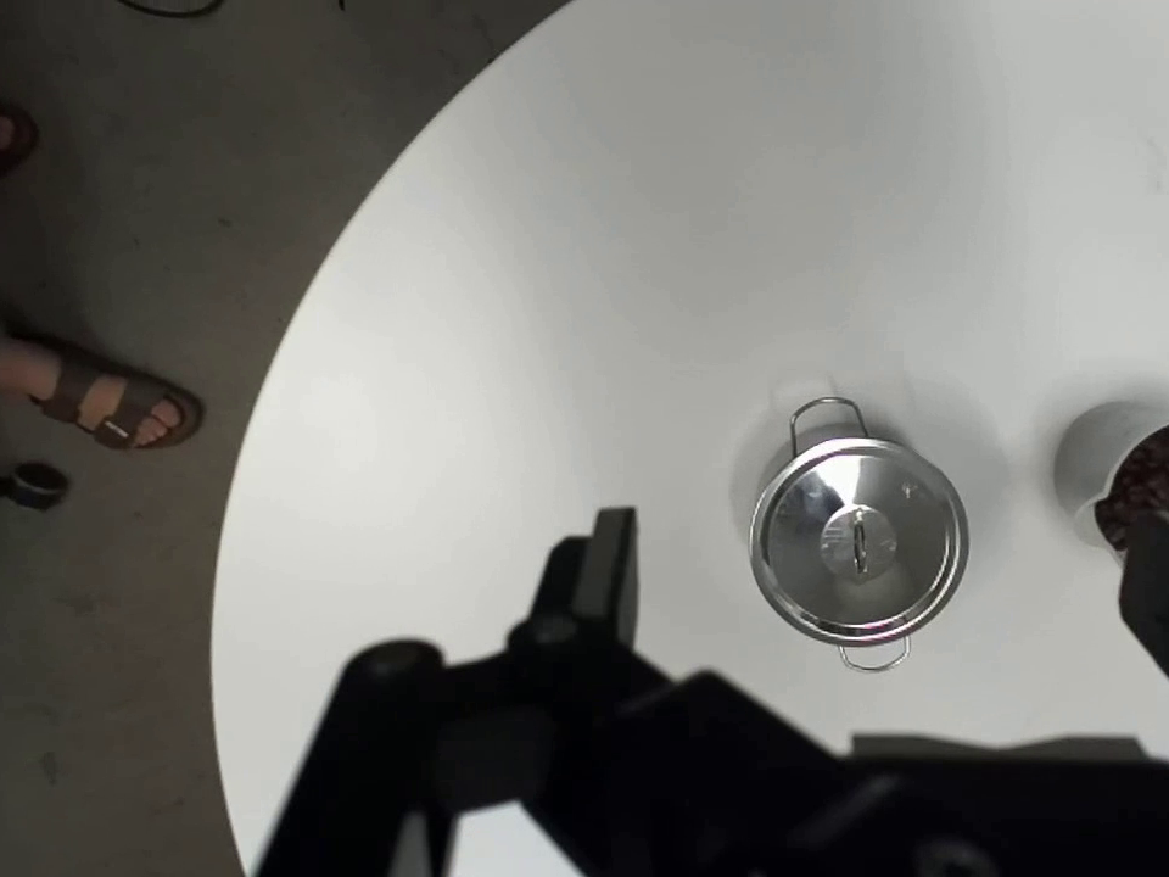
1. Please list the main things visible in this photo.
The photo shows a metal pot, a pale container of dark reddish pieces, a white round-edged table, black gripper parts, and a person's sandalled feet on the floor.
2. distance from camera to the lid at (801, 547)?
Approx. 423 millimetres.
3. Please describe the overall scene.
The camera looks down on a white table with a curved edge, on which stand a shiny metal pot and, at the right edge of the view, a pale container holding dark reddish pieces. Black gripper parts occupy the lower part of the view. To the left, a person's sandalled feet can be seen on a dull grey floor.
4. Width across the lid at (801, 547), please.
Approx. 101 millimetres.
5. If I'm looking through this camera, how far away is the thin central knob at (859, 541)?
Approx. 419 millimetres.
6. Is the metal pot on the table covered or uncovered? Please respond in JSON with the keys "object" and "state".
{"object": "metal pot", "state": "covered"}
